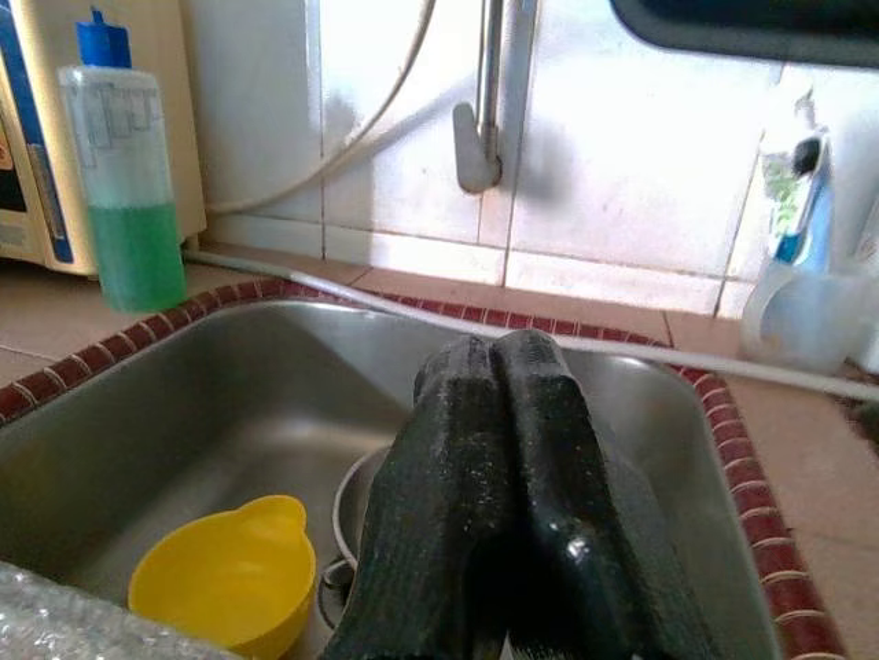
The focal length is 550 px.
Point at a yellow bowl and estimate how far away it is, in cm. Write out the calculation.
Pixel: (227, 578)
Endpoints: (165, 537), (310, 593)
Apparent size = sqrt((310 - 165)**2 + (593 - 537)**2) = 155 px
True size ~ 10.2 cm
Depth = focal length * true size / apparent size = 550 * 10.2 / 155 = 36.2 cm
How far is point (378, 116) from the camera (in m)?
0.47
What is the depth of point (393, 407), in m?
0.50
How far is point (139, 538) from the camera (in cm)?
39.5
